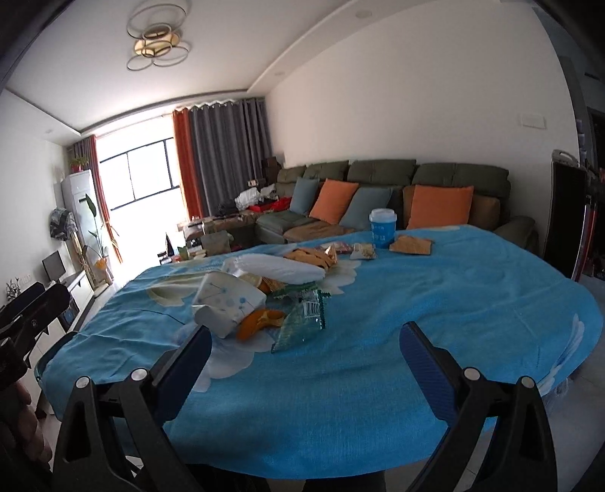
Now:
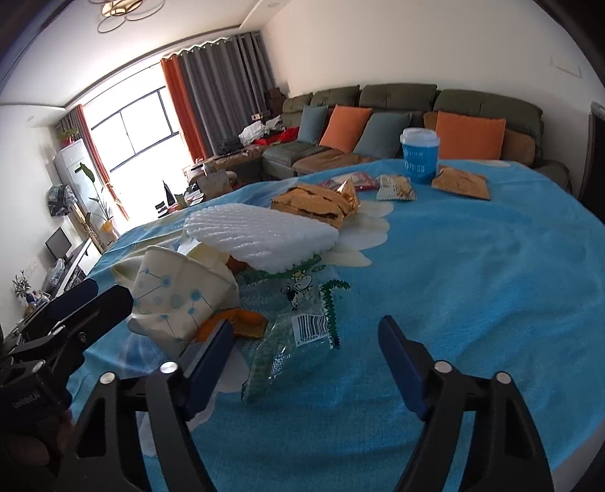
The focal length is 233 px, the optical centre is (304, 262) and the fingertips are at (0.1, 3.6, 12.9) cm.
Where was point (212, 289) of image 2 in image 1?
[254, 297]
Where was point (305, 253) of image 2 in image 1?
[309, 279]
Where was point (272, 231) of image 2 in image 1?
[292, 266]
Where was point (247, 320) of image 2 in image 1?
[272, 316]
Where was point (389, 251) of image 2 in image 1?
[355, 286]
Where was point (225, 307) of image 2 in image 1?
[260, 308]
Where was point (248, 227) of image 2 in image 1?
[279, 265]
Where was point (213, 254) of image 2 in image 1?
[253, 278]
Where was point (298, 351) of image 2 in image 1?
[305, 322]
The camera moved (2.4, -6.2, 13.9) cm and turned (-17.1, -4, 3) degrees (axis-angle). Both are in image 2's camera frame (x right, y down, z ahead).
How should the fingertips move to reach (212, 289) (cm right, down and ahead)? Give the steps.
Match in image 1: (254, 297)
Lens distortion: small
With the camera's turn undone = (254, 297) rotated by (17.1, 4, -3) degrees = (271, 229)
Parallax in y = 229 - 289 = -60 px
Pixels from centre = 229 - 262 = -33 px
Depth = (focal length * move down - pixels from centre * move ahead) / parallax = (233 * (-6.2) - (-33) * 13.9) / (-60) = (-1444.6 - (-458.7)) / (-60) = -985.9 / (-60) = 16.4 cm
Right of the camera: about -6.9 cm
Down from the camera: about 2.0 cm
From the fingertips = (right, down, depth) - fingertips = (-6.9, 2.0, 16.4) - (0.1, 3.6, 12.9) = (-7.0, -1.6, 3.5) cm
Between the fingers? no
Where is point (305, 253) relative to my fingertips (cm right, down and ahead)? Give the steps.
Match in image 1: (309, 279)
Lens distortion: small
With the camera's turn undone = (309, 279) rotated by (17.1, 4, -3) degrees = (325, 208)
Parallax in y = 208 - 253 = -45 px
Pixels from centre = 208 - 262 = -54 px
Depth = (focal length * move down - pixels from centre * move ahead) / parallax = (233 * (-6.2) - (-54) * 13.9) / (-45) = (-1444.6 - (-750.6)) / (-45) = -694 / (-45) = 15.4 cm
Right of the camera = (x - centre x) * depth / focal length = (305 - 304) * 15.4 / 233 = 0.1 cm
Down from the camera = (y - centre y) * depth / focal length = (253 - 262) * 15.4 / 233 = -0.6 cm
From the fingertips = (right, down, depth) - fingertips = (0.1, -0.6, 15.4) - (0.1, 3.6, 12.9) = (0.0, -4.2, 2.5) cm
Between the fingers? no
